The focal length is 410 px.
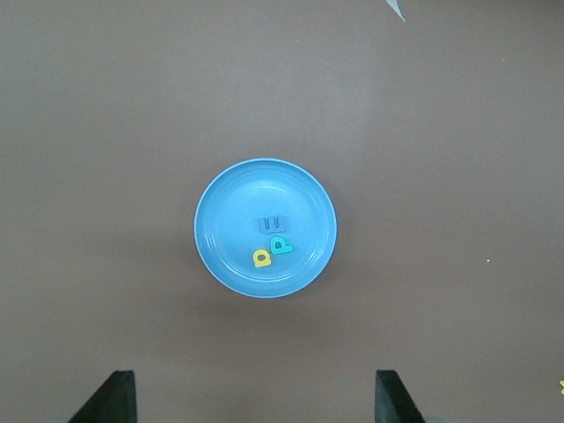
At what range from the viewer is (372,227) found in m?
0.59

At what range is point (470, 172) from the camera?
0.59 m

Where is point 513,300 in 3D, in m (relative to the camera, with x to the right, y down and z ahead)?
(0.352, 0.136, 0.611)

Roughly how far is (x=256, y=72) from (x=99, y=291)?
15.43 inches

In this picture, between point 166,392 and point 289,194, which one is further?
point 166,392

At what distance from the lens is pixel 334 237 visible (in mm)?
568

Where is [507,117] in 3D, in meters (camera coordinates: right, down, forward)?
(0.321, -0.134, 0.579)

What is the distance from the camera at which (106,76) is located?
0.56 metres

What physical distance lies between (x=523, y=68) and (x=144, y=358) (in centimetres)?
69.6

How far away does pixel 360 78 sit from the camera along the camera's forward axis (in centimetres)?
57.0

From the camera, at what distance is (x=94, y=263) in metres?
0.60

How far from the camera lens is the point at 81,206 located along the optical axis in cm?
58.5

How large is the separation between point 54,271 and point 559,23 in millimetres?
800

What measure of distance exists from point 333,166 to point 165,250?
27.3 centimetres

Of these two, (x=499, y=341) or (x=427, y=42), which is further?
(x=499, y=341)

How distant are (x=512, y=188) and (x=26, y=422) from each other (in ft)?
2.70

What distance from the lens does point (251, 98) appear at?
571 mm

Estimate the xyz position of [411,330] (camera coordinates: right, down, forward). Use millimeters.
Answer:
(197, 182, 614)

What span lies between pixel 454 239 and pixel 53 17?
0.64 metres

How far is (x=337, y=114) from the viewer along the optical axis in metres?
0.57

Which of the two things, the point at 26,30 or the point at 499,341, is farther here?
the point at 499,341
